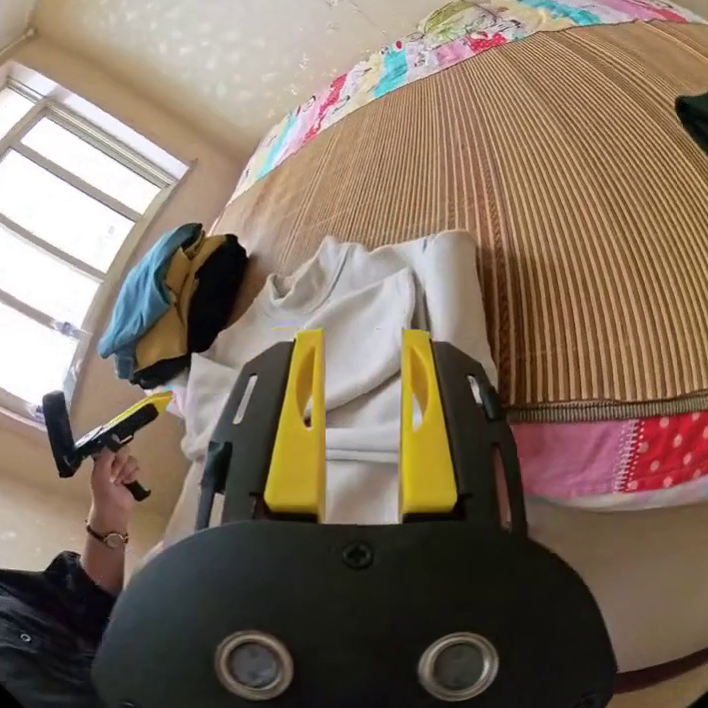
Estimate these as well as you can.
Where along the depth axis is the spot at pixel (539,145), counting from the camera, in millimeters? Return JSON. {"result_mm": 242}
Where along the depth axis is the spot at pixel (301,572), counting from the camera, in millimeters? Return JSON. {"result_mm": 43}
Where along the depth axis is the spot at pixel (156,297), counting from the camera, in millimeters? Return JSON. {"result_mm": 442}
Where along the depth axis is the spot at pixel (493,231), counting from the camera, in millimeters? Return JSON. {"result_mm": 255}
